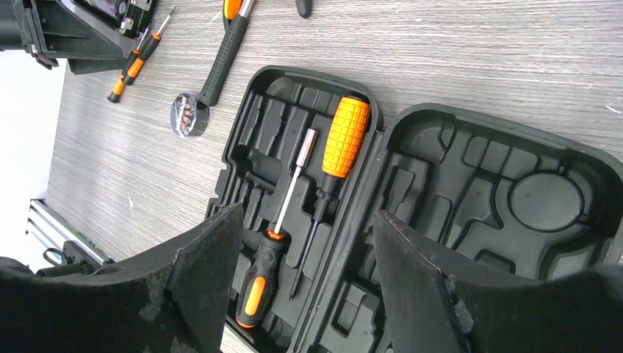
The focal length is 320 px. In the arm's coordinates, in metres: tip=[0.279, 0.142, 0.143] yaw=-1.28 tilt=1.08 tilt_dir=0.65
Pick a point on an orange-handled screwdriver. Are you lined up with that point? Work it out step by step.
Orange-handled screwdriver: at (154, 38)
Where the gripper would land if it went straight down: (396, 211)
Gap right in the image ≈ -0.333 m
Gap up in the image ≈ 0.236 m
Image right, in the arm's axes = (cos(yaw), sin(yaw)) = (cos(-1.28), sin(-1.28)) = (0.287, -0.958)
Image up, in the arm's axes = (-sin(yaw), cos(yaw)) = (0.958, 0.287)
Move = gap right × image right + gap up × image up = -0.333 × (0.287, -0.958) + 0.236 × (0.958, 0.287) = (0.131, 0.387) m
Goal = tip + move = (0.279, 0.142) + (0.131, 0.387) = (0.410, 0.529) m
Distance to move = √(0.131² + 0.387²) = 0.409 m
Lined up (within 0.02 m)? 0.409 ≥ 0.02, so no
